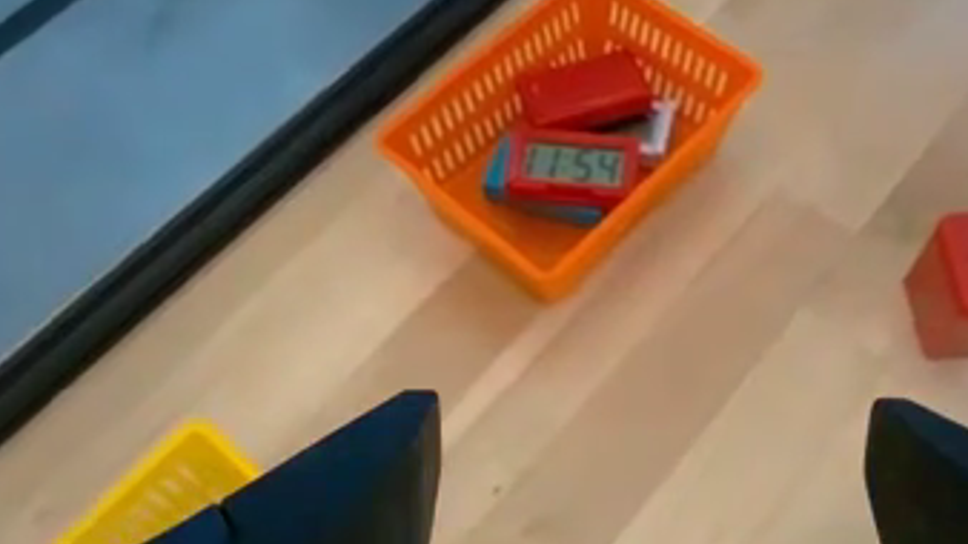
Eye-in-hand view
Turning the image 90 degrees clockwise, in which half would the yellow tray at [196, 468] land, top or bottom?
top

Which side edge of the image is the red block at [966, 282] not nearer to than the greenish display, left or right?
left

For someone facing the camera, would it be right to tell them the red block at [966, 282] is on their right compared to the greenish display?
no

